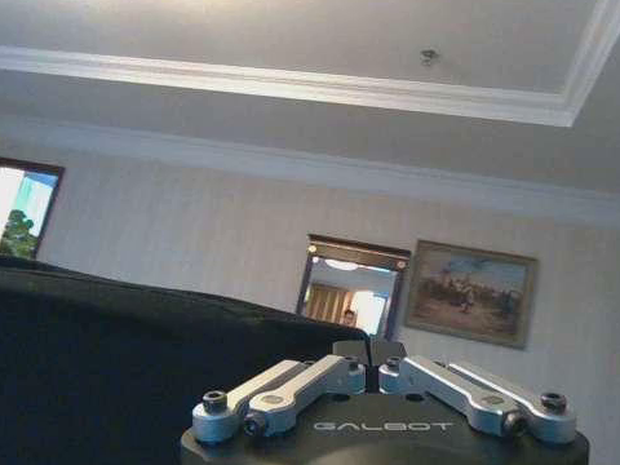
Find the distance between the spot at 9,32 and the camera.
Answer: 3.14m
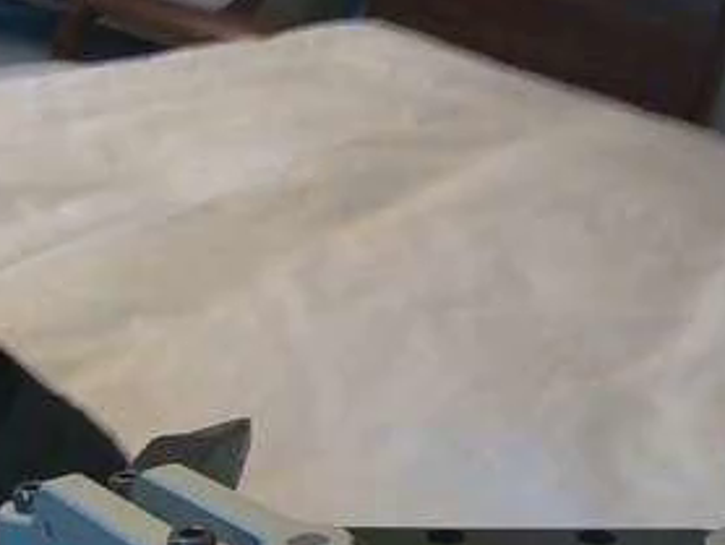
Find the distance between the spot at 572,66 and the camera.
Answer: 2.99m
